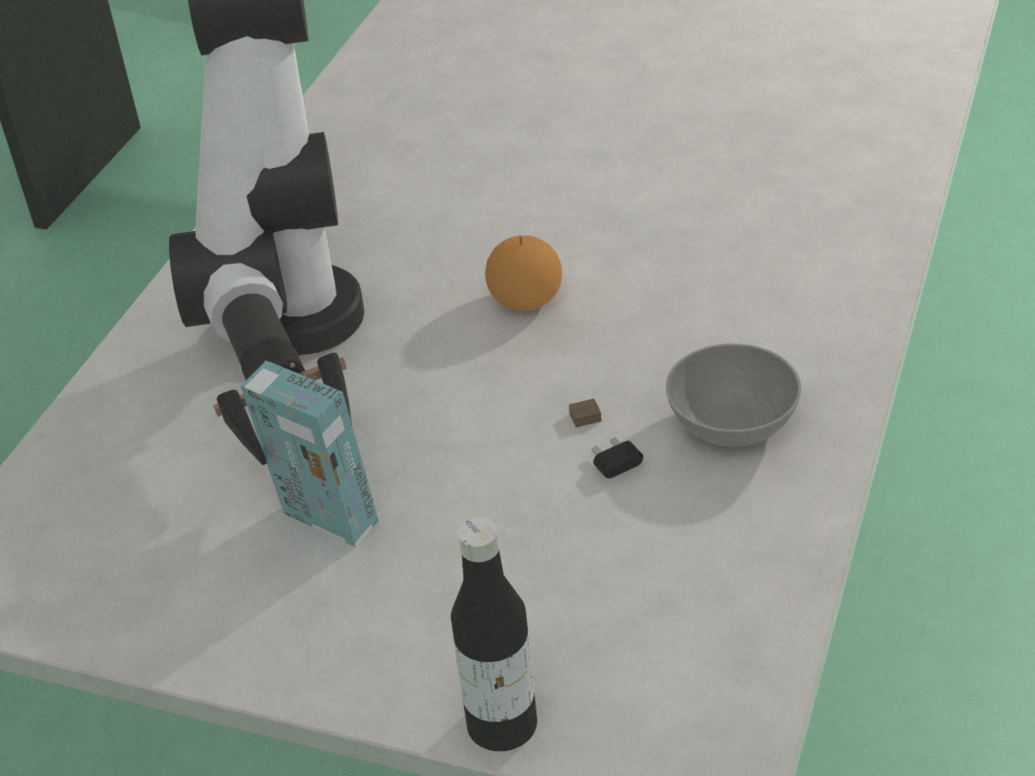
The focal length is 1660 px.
Say the depth of the block at (585,412).
About 167 centimeters.
Which object, the bottle at (492,645) or the box at (310,452), has more distance to the camera?
The box.
what depth is the plug at (617,458) at
About 161 centimeters.
